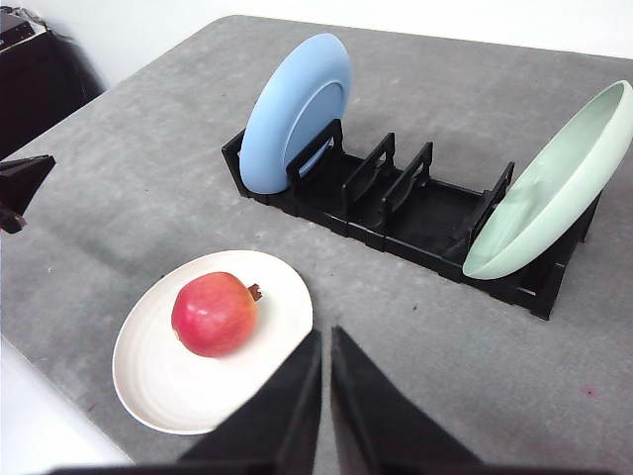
From where the camera is, is the point at (241, 209) the more distant one compared to the point at (375, 427)?
Yes

The point at (493, 80) vs the point at (381, 429), which is nearer the lens?
That's the point at (381, 429).

Would the point at (543, 395) be more than 25 centimetres from the camera in this shot?
Yes

Which one is more distant from the lens: the point at (254, 407) or the point at (147, 210)?
My answer is the point at (147, 210).

Can you measure the point at (147, 210) to the point at (375, 427)?
I'd say 61 centimetres.

I'd like to know the distance between the point at (493, 80) and the point at (543, 395).
Somewhere around 49 centimetres.

